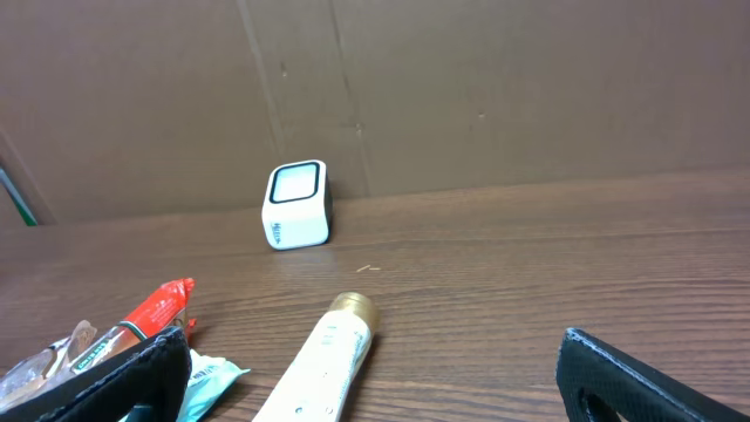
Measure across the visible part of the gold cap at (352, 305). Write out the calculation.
True size ≈ 4.3 cm
Opposite edges: (337, 297), (379, 320)
Size in the image = √((379 − 337)² + (320 − 297)²) = 48 px
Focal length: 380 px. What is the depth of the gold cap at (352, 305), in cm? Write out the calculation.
Distance = focal length × true size ÷ size in the image = 380 × 4.3 ÷ 48 = 34.0 cm
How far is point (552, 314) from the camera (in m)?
0.340
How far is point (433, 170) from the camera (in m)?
0.621
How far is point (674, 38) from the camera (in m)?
0.471
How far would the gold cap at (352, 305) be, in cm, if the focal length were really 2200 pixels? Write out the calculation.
Distance = focal length × true size ÷ size in the image = 2200 × 4.3 ÷ 48 = 197.1 cm
